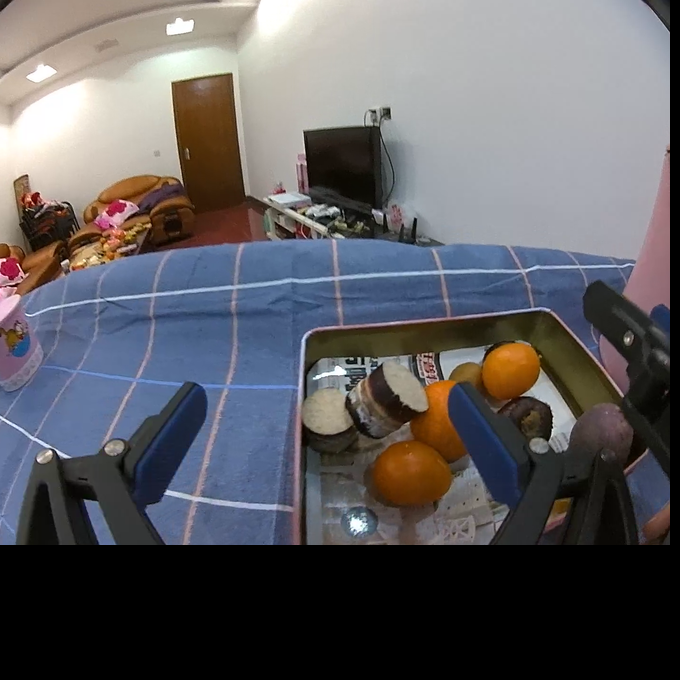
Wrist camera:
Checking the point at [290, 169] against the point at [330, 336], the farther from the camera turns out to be the point at [290, 169].
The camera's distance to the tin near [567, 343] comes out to 163 mm.
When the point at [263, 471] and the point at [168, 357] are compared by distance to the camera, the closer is the point at [263, 471].
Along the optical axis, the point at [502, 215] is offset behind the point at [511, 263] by 763 mm.
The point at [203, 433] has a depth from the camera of 157 mm.
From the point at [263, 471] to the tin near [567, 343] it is 230 mm.
